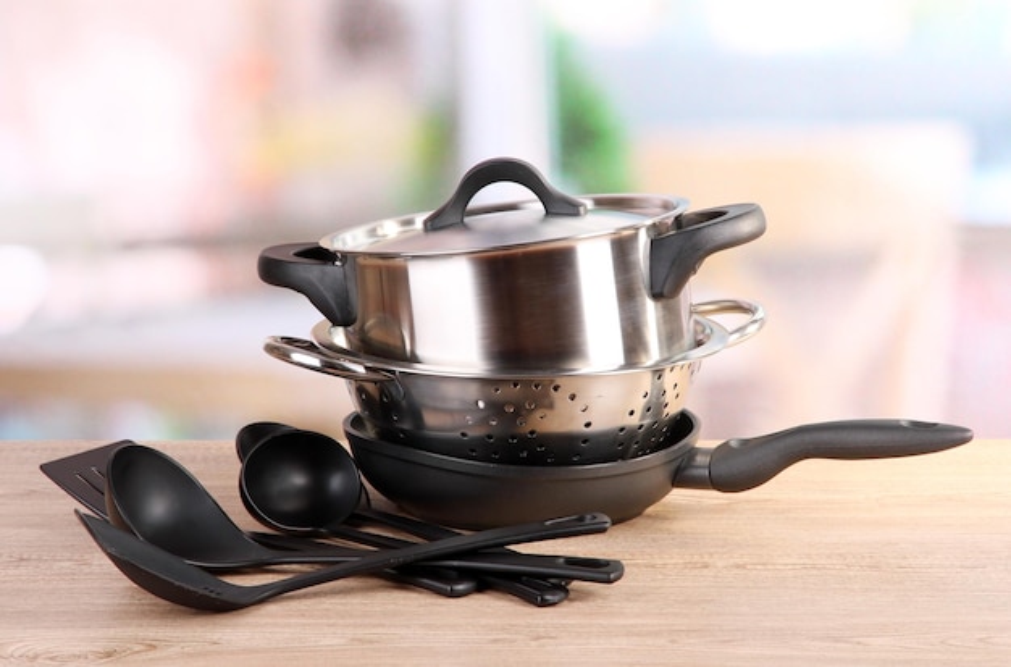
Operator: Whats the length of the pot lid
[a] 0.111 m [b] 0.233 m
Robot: b
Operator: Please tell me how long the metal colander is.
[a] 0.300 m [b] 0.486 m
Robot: a
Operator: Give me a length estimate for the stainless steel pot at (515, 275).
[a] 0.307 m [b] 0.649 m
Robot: a
